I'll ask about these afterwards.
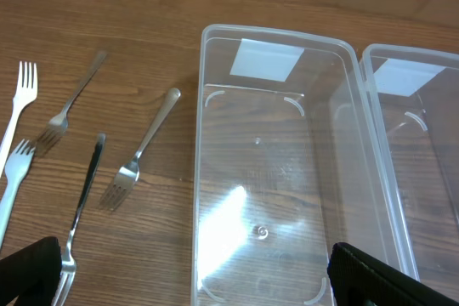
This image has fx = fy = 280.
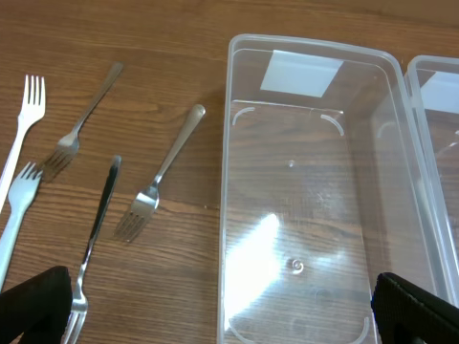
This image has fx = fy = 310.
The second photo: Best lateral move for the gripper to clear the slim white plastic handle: right.
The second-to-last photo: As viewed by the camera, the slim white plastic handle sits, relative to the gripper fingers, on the left.
